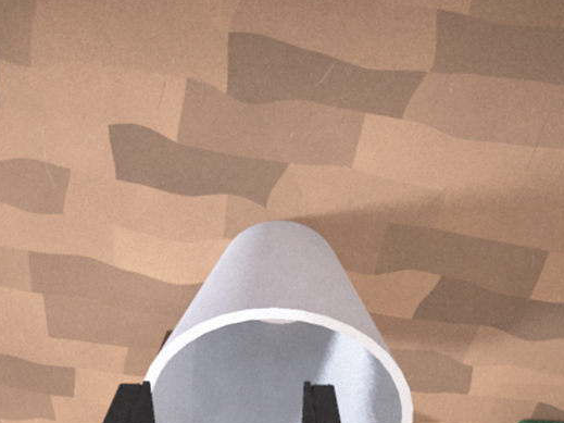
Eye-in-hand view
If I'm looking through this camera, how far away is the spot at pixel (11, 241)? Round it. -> Approx. 8 inches.
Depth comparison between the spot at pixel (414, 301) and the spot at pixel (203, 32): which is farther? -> The spot at pixel (414, 301).
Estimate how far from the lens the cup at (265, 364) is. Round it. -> Approx. 7 inches.
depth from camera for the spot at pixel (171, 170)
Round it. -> Approx. 7 inches.
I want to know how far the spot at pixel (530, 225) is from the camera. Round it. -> Approx. 8 inches.
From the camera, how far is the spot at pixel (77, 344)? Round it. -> Approx. 9 inches.
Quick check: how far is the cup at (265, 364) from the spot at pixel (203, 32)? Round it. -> Approx. 5 inches.
